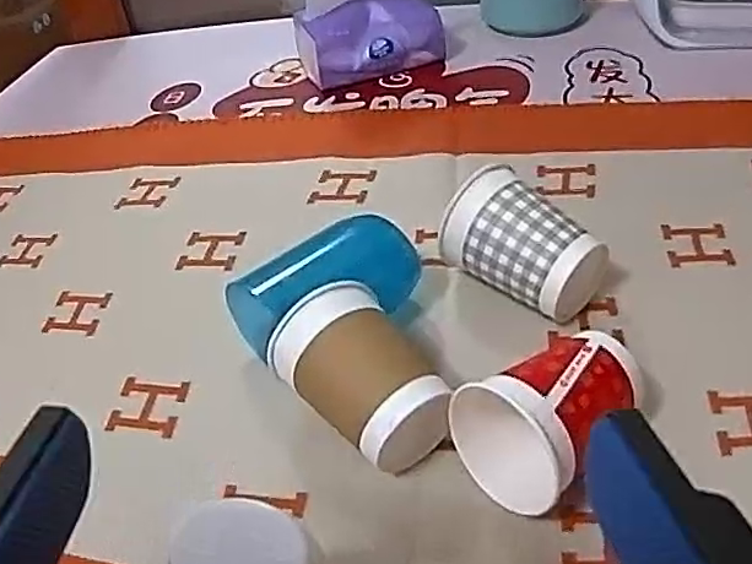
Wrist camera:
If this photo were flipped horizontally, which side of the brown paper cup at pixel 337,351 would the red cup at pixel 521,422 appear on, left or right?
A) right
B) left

B)

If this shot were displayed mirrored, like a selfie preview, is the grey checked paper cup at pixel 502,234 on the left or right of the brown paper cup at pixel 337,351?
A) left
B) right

A)

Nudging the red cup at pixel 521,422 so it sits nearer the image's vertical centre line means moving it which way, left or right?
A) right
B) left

B)

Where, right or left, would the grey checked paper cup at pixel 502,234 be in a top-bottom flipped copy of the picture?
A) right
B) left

A)

